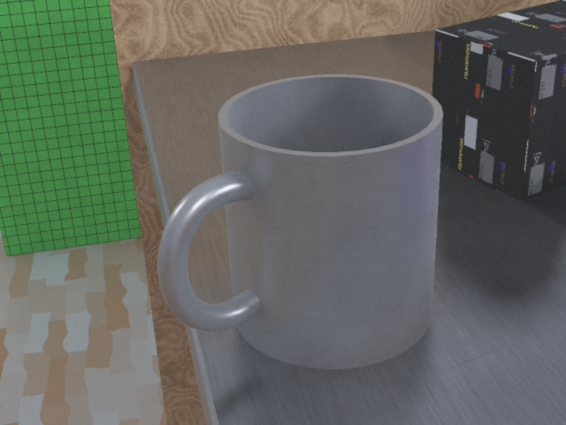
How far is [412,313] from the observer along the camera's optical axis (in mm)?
307

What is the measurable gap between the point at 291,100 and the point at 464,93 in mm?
128

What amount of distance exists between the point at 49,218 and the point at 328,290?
1.567 m

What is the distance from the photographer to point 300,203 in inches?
10.80

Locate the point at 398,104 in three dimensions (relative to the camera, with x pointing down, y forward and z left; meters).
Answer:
(-0.042, 0.325, -0.045)

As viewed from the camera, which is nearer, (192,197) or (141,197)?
(192,197)

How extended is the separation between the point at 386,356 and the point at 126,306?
1346 mm

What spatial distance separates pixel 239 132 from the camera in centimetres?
32.0

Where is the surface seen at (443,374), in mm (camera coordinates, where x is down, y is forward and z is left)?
(58, 299, -58)

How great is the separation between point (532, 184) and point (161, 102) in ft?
0.858

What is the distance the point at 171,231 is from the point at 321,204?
50 millimetres

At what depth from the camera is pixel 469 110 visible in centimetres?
42.6

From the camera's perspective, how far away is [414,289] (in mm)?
303

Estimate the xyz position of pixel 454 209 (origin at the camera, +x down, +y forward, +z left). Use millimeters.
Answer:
(-2, 410, -84)

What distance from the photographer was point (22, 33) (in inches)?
62.44

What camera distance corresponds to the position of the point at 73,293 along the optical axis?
1652 mm

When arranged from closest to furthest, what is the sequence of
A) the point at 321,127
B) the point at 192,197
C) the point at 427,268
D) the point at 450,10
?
1. the point at 192,197
2. the point at 427,268
3. the point at 321,127
4. the point at 450,10

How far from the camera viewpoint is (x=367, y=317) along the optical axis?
11.63 inches

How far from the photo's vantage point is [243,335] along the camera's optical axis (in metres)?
0.323

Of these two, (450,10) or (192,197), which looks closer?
(192,197)

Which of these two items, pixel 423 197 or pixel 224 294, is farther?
pixel 224 294

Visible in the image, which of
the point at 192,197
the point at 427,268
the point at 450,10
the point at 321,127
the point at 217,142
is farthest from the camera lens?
the point at 450,10

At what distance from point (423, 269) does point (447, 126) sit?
15.9 cm
